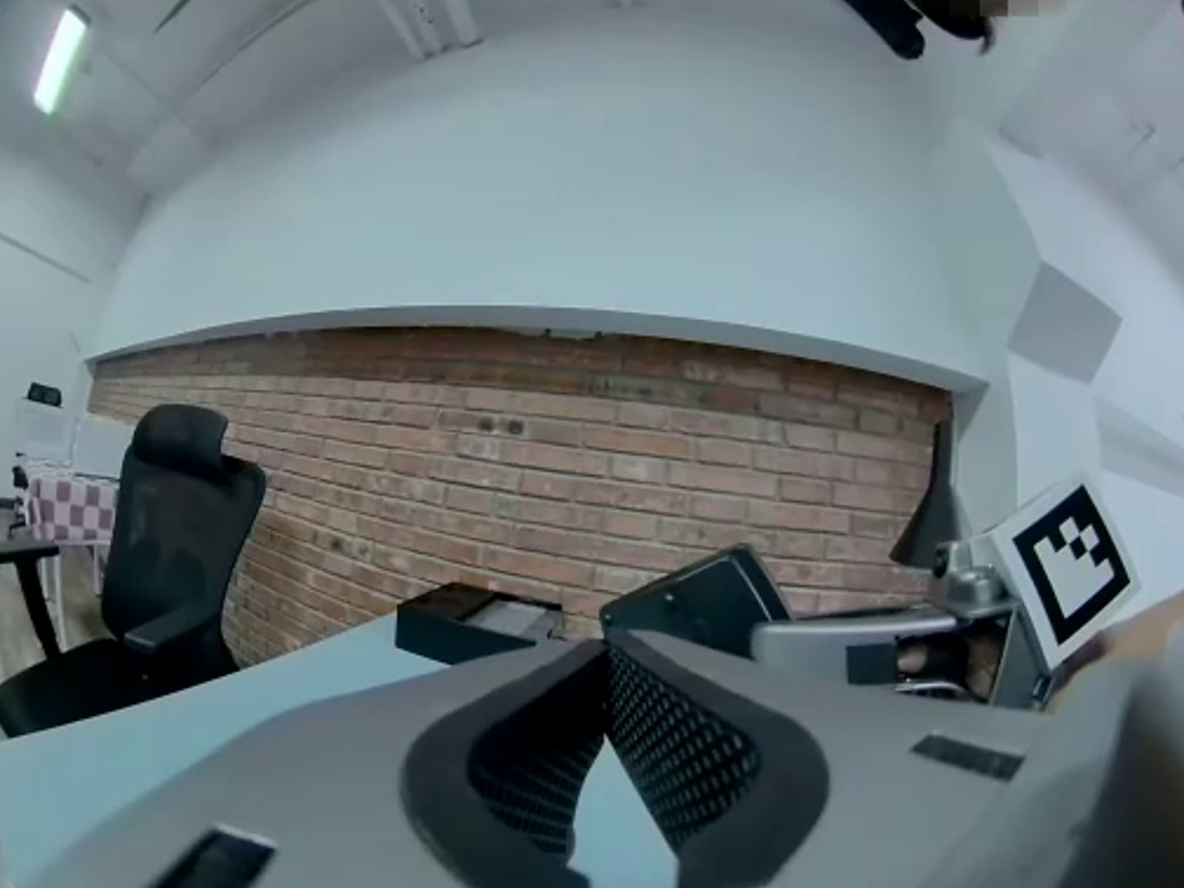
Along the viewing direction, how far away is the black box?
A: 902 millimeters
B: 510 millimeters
B: 510 millimeters
